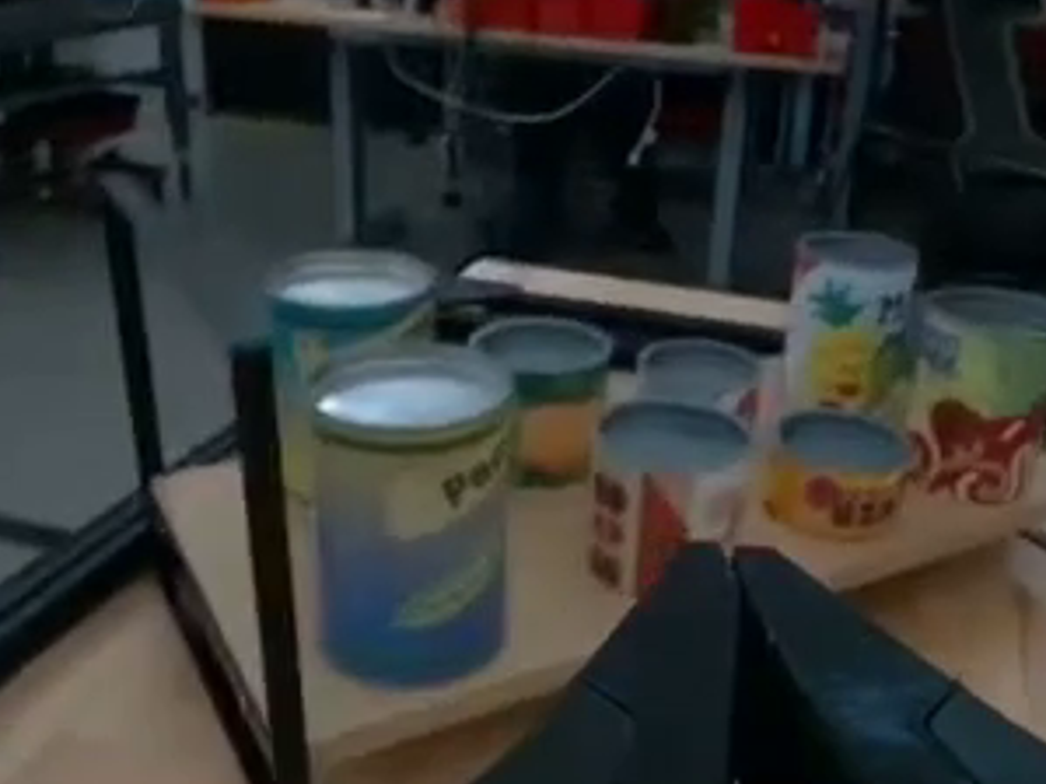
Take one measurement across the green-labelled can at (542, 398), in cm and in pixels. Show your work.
Actual size: about 7.8 cm
Edges: (542, 320), (542, 484)
Apparent size = 484 - 320 = 164 px
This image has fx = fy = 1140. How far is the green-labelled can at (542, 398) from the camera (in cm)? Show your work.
Depth = focal length * actual size / apparent size = 1140 * 7.8 / 164 = 54.2 cm
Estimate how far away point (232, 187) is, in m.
4.240
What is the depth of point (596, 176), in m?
3.453
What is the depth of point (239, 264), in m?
3.450
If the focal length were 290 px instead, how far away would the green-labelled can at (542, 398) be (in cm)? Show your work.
Depth = focal length * actual size / apparent size = 290 * 7.8 / 164 = 13.8 cm
